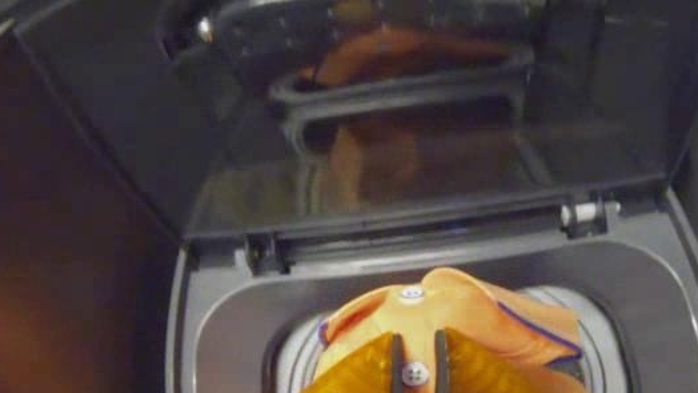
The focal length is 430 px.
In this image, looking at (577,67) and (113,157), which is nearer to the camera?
(577,67)

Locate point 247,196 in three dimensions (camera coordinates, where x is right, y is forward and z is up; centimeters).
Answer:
(-6.5, 26.9, -0.1)

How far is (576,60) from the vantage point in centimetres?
17.3

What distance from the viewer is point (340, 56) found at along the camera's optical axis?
0.177 meters

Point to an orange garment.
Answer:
[468,317]

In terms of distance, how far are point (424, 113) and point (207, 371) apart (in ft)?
0.845

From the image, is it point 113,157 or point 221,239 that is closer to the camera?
point 113,157

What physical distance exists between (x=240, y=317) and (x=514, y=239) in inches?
8.42

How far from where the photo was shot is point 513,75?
18.3 cm

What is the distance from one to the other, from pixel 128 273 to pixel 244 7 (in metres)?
0.256

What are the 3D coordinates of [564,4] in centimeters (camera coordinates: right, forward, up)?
(8.8, 14.8, 9.3)

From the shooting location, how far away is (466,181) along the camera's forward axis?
0.831ft

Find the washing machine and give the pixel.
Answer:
(692, 375)

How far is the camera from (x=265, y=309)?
1.040 ft

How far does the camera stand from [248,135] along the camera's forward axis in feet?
0.729

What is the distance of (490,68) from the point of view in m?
0.181

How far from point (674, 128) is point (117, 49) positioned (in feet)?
1.045

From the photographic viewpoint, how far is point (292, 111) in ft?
0.679
